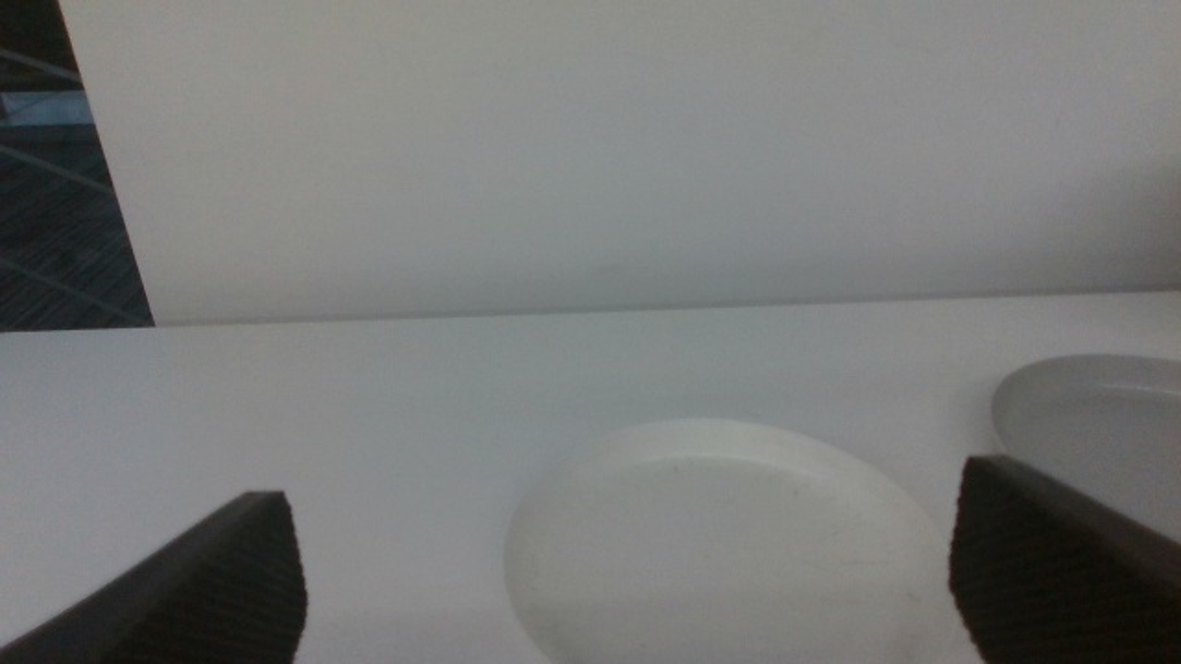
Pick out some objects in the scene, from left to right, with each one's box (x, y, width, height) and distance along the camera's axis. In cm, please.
- white plate: [506, 421, 452, 243]; 37.3 cm
- white plate: [993, 354, 188, 188]; 45.1 cm

